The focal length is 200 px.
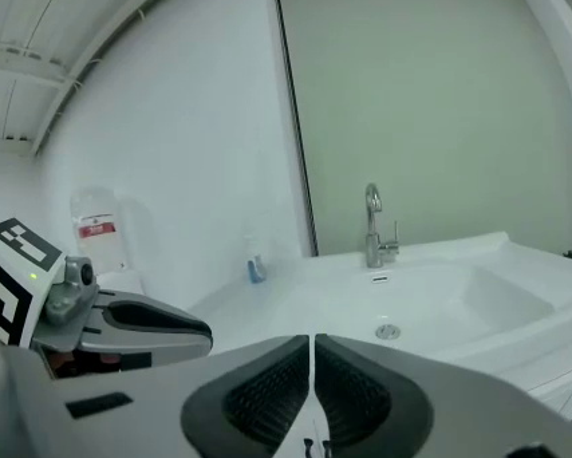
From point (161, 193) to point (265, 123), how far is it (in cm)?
62.0

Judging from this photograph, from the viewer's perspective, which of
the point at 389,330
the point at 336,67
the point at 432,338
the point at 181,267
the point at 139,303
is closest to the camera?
the point at 139,303

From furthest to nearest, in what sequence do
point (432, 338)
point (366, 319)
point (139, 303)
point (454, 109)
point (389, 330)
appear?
point (454, 109) > point (366, 319) > point (389, 330) > point (432, 338) > point (139, 303)

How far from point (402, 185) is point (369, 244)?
32.3 centimetres

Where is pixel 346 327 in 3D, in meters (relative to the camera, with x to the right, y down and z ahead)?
(0.169, 0.283, 0.525)

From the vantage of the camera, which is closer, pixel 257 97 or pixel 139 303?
pixel 139 303

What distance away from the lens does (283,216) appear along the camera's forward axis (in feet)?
2.432

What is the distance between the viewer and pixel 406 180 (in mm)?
708

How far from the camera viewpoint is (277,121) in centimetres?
71.1

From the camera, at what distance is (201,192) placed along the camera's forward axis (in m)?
0.853

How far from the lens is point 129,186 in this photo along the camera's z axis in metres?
1.032

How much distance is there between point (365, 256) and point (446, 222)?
399 mm

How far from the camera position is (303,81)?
794mm

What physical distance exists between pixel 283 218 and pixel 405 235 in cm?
49.0

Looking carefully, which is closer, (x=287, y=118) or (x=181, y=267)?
(x=287, y=118)

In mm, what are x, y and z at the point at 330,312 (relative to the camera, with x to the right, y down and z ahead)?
(128, 249, 561)

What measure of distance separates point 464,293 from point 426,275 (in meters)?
0.132

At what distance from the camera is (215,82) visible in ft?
2.562

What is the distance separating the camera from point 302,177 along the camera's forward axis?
81.5 cm

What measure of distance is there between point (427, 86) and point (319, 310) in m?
0.979

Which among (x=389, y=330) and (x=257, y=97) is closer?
(x=389, y=330)

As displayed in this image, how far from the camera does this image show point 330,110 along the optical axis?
0.774 metres

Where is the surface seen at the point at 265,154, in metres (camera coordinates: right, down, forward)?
(-0.078, -0.277, 0.739)
